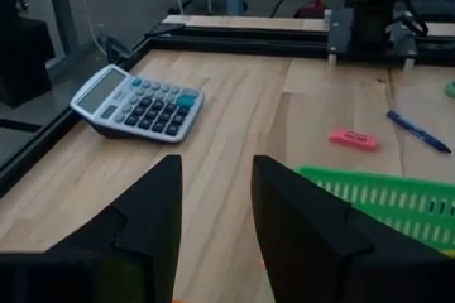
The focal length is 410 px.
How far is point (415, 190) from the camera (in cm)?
30.8
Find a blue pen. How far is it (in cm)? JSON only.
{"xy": [394, 116], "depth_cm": 47.7}
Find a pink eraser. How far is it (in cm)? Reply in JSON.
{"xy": [344, 136], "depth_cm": 45.2}
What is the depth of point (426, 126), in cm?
46.0
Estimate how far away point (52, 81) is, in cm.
258.8
